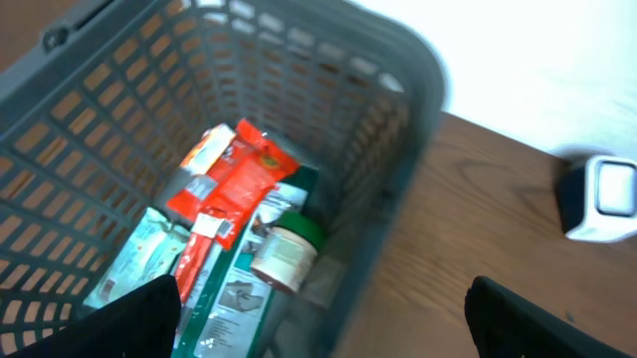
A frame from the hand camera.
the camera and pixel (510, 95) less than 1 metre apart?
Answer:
Yes.
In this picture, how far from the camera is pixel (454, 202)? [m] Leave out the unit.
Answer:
0.534
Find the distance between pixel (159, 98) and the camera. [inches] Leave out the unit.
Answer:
14.4
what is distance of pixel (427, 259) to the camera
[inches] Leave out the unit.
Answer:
19.4
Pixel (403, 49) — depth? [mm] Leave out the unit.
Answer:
282
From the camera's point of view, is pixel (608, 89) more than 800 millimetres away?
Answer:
No.
